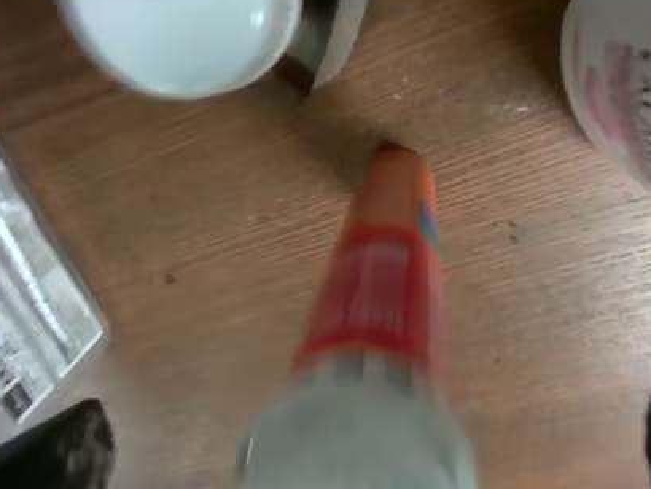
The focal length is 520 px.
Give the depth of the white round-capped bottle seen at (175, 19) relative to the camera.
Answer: That's 6.9 centimeters.
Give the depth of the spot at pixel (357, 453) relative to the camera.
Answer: That's 6.5 centimeters.
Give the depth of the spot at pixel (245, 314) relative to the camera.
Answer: That's 22.5 centimeters.
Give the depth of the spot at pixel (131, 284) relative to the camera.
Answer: That's 22.8 centimeters.
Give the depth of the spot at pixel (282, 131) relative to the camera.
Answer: That's 18.9 centimeters.
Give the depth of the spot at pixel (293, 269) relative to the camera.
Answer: That's 21.2 centimeters.
